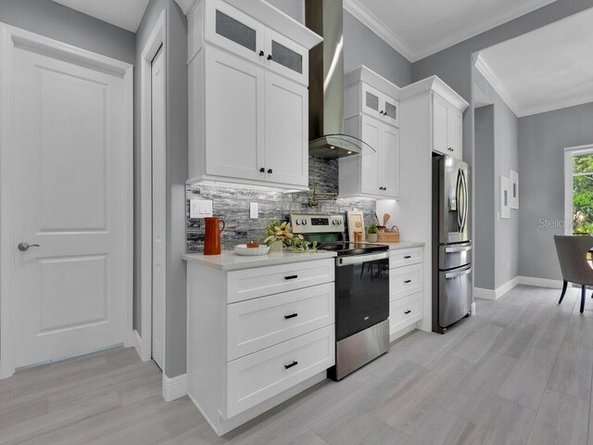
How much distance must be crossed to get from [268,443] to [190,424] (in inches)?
19.1

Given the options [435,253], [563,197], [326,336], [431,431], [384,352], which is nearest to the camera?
[431,431]

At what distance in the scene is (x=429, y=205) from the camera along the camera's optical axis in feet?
10.2

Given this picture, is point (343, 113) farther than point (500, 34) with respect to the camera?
No

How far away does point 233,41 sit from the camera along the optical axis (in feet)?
6.24

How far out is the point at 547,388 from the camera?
2.06 metres

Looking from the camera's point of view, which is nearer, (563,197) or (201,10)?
(201,10)

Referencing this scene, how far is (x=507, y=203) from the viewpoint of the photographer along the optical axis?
16.0 ft

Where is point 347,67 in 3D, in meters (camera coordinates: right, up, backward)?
(0.54, 1.62, -3.09)

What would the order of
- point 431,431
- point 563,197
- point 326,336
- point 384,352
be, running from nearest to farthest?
point 431,431
point 326,336
point 384,352
point 563,197

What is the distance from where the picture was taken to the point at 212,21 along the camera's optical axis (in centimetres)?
181

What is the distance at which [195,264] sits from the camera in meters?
1.88

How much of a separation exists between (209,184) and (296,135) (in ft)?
2.47

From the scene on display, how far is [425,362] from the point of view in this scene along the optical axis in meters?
2.43

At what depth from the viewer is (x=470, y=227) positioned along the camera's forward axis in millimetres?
3562

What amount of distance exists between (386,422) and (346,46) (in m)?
3.30

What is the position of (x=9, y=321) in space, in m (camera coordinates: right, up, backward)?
(-2.12, -0.73, -2.19)

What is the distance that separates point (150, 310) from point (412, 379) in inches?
84.2

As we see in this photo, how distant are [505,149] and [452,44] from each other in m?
2.23

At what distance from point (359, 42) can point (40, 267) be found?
370cm

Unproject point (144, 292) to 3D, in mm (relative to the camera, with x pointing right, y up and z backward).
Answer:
(-1275, -585, -2469)

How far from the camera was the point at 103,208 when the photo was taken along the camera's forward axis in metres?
2.63

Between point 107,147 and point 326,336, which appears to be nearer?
point 326,336
